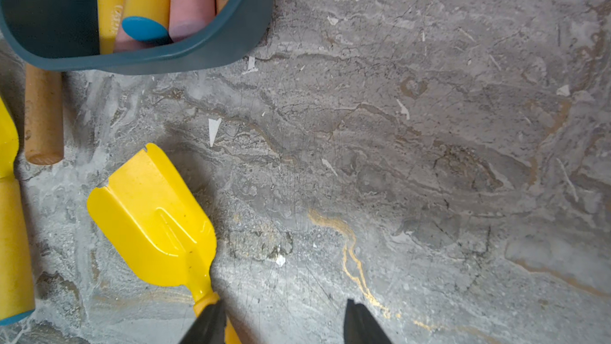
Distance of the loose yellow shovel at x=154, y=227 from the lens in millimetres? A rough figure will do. About 214 mm.
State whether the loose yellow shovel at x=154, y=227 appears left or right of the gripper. Left.
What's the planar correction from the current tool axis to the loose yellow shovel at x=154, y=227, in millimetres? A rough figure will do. 96 mm to the left, 55 mm down.
